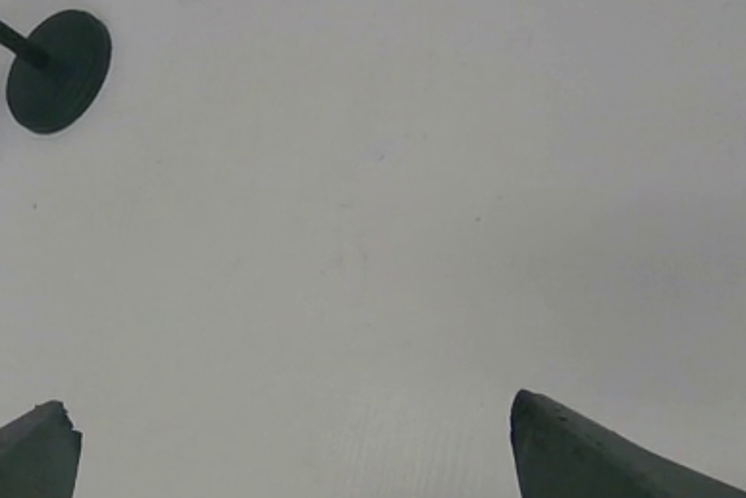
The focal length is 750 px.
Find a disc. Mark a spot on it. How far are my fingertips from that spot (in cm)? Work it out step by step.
Where the fingertips would meet: pixel (294, 410), depth ≈ 14.9 cm
Disc: pixel (53, 97), depth ≈ 63.3 cm
Forward = object depth − fingertip depth = 63.3 − 14.9 = 48.4 cm
Right of the fingertips ≈ -20.8 cm
Down from the fingertips ≈ -20.6 cm
Total distance = √(forward² + right² + down²) = √(48.4² + (-20.8)² + (-20.6)²) = 56.6 cm
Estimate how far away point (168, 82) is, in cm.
57.3
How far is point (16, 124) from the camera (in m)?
0.666
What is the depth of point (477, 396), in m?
0.389
